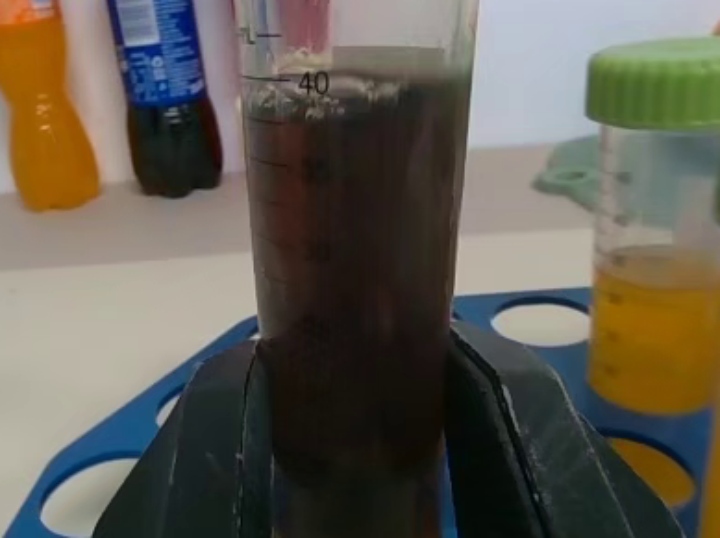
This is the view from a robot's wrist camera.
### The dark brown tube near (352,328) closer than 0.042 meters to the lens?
Nope.

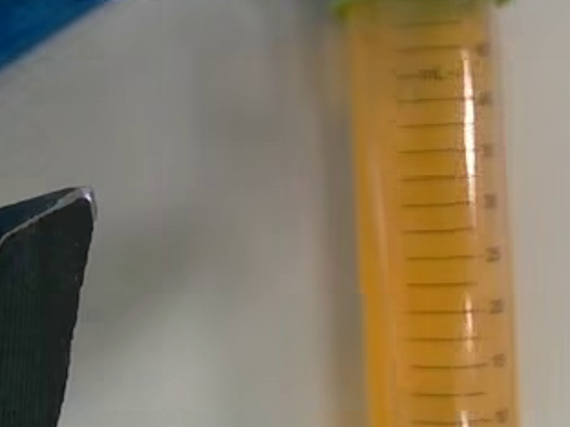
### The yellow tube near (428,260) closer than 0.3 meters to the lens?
Yep.

